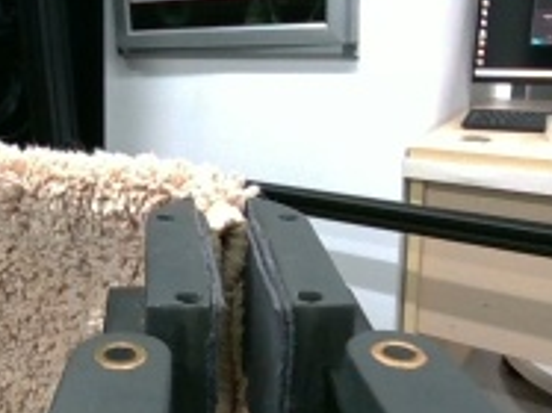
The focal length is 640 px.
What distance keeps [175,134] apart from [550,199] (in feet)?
2.69

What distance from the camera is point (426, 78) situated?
1.39 meters

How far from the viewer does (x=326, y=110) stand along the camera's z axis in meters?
1.37

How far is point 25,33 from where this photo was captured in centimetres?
133.0

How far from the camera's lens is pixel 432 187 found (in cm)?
132.9

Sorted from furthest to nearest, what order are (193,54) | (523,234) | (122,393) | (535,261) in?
(193,54)
(535,261)
(523,234)
(122,393)

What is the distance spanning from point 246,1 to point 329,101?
0.921 ft

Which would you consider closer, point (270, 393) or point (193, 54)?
point (270, 393)

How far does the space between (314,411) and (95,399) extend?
0.03 m

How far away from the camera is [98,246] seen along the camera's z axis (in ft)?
0.52

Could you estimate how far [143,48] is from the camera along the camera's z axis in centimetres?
153.7

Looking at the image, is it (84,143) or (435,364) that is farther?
(84,143)

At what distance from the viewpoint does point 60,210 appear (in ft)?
0.52

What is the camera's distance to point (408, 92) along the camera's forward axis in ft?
4.32

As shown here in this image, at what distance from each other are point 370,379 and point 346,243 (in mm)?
1382

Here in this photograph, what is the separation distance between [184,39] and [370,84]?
44.6 centimetres

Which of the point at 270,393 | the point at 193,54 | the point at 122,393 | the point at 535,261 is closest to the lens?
the point at 122,393

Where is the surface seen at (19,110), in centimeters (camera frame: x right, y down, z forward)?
(-59.5, -22.4, 141.7)

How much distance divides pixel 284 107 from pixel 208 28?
252mm

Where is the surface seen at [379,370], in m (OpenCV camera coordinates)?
(0.011, 0.017, 0.070)

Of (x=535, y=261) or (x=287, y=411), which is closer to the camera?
(x=287, y=411)

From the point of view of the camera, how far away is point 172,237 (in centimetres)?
9.5

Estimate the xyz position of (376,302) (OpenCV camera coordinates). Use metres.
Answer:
(0.210, 0.209, 1.450)
